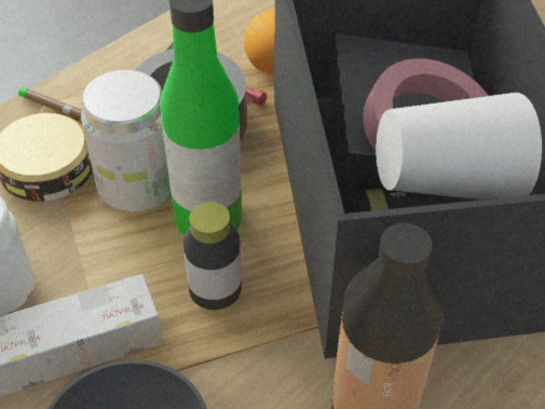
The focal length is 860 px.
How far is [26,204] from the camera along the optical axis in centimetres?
78.0

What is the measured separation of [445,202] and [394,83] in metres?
0.107

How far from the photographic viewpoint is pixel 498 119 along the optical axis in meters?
0.579

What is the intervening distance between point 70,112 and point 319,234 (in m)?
0.332

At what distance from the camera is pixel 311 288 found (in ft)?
2.340

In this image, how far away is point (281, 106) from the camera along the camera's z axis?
2.647 ft

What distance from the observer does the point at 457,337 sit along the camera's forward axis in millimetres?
677

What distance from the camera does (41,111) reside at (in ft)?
2.805

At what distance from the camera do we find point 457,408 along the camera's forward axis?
64.8 centimetres

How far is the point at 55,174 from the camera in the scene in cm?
75.6

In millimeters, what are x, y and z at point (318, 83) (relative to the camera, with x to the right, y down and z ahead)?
(46, -119, 851)

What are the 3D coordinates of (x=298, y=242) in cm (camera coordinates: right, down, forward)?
(2.3, 3.3, 75.0)

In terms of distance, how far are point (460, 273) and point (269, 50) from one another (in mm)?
342

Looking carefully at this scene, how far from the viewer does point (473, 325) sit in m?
0.666

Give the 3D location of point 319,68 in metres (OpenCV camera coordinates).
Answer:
(0.046, -0.132, 0.836)
